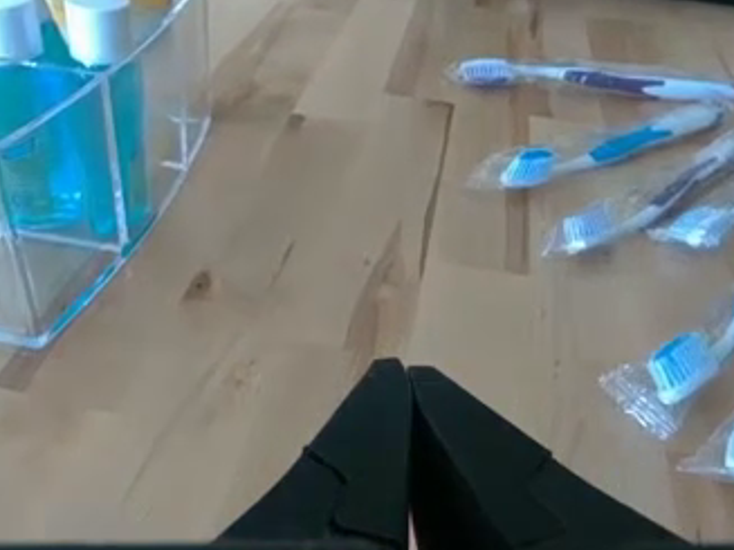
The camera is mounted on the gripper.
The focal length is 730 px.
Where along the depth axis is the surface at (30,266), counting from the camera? Looks like 27.4 cm.
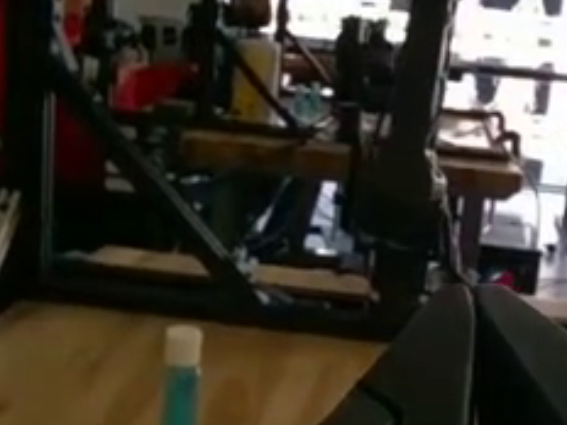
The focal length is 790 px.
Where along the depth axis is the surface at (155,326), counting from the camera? Looks like 76.5 cm.
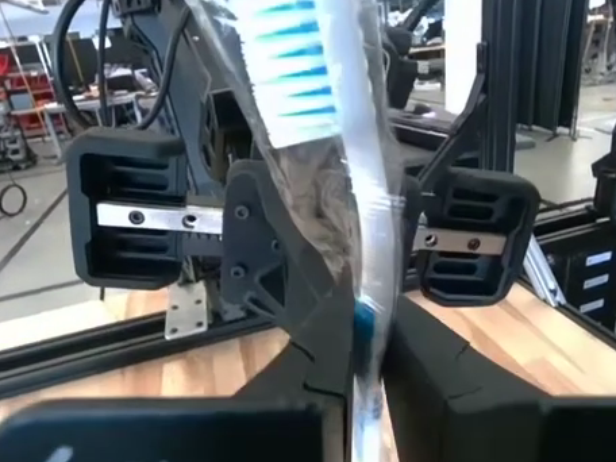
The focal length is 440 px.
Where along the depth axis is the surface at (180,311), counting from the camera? Looks like 54.9 cm.
